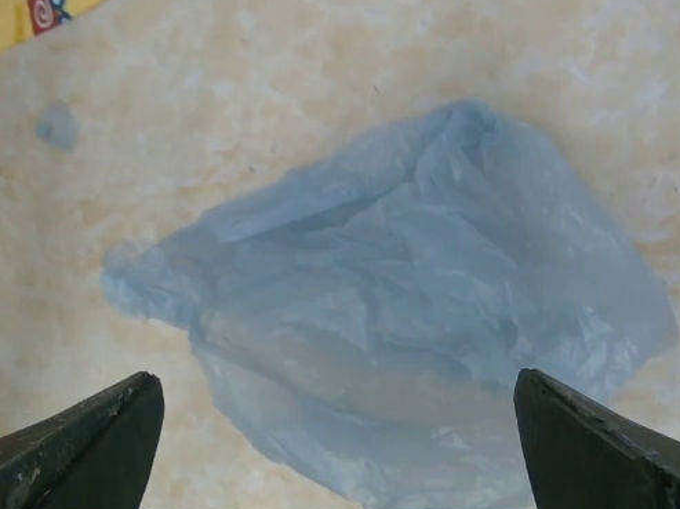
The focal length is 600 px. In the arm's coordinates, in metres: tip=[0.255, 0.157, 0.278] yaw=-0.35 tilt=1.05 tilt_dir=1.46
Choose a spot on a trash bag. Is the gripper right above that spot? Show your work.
Trash bag: pixel (428, 268)
Spot straight below the gripper: (482, 381)
Gap right in the image ≈ -0.025 m
Gap up in the image ≈ 0.063 m
Image right, in the arm's axes = (cos(yaw), sin(yaw)) = (cos(-0.35), sin(-0.35)) = (0.939, -0.343)
Image up, in the arm's axes = (-sin(yaw), cos(yaw)) = (0.343, 0.939)
Move = gap right × image right + gap up × image up = -0.025 × (0.939, -0.343) + 0.063 × (0.343, 0.939) = (-0.002, 0.068) m
Target = tip + move = (0.255, 0.157) + (-0.002, 0.068) = (0.253, 0.225) m
Distance to move = √((-0.002)² + 0.068²) = 0.068 m
Lined up (within 0.02 m)? 0.068 ≥ 0.02, so no
